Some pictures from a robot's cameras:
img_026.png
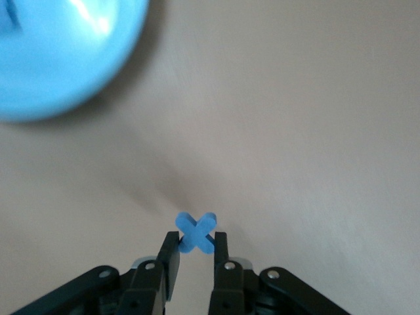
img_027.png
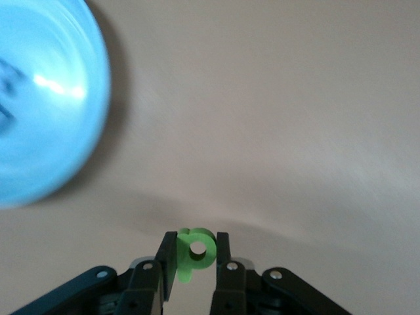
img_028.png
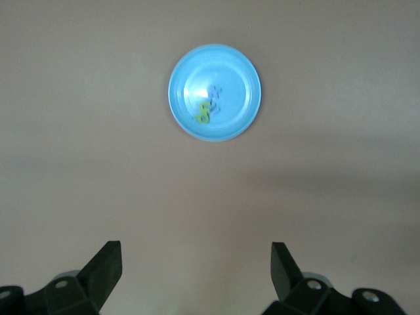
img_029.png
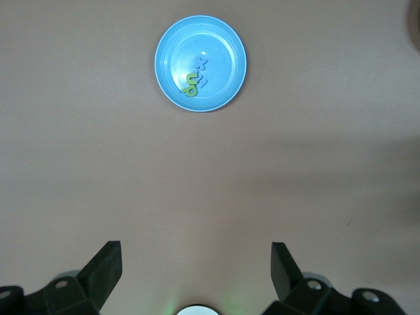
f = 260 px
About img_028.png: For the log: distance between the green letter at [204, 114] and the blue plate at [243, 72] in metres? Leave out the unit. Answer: 0.122
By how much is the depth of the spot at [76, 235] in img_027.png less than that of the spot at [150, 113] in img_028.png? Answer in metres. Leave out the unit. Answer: 0.364
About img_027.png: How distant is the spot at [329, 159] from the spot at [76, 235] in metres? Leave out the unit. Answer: 0.226
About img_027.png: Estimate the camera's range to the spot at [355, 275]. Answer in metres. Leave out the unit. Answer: 0.217
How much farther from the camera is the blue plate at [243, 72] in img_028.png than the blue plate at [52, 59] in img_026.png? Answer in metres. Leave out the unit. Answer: 0.353
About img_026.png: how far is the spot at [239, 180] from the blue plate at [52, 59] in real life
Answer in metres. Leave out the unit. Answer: 0.172
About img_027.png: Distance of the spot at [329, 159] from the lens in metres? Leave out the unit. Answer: 0.211
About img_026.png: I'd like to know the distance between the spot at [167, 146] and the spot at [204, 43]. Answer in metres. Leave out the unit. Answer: 0.085
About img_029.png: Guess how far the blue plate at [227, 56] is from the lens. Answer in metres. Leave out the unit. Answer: 0.560
